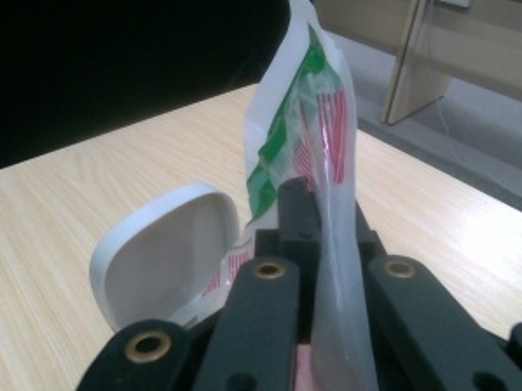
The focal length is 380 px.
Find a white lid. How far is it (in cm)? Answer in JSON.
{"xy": [161, 250], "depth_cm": 16.4}
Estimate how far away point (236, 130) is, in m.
0.543
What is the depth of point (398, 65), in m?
1.712
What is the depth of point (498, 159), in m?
1.794
